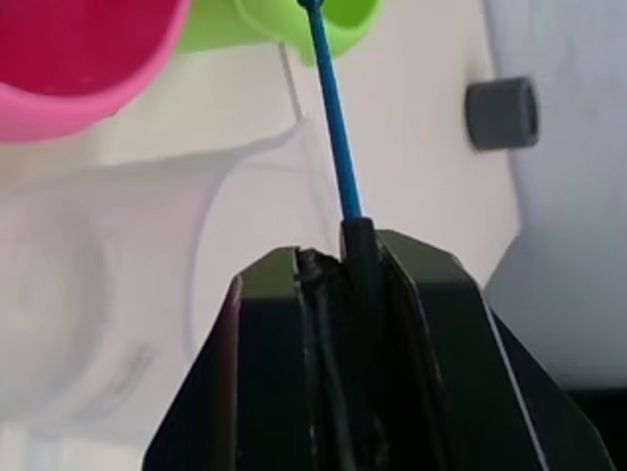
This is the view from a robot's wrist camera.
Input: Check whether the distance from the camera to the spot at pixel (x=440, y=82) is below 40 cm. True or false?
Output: False.
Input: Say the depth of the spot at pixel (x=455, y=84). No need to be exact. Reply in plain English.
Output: Its depth is about 63 cm.
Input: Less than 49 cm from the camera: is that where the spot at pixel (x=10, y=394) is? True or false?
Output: True.
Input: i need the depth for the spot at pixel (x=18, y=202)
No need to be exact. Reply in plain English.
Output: Roughly 24 cm from the viewpoint.
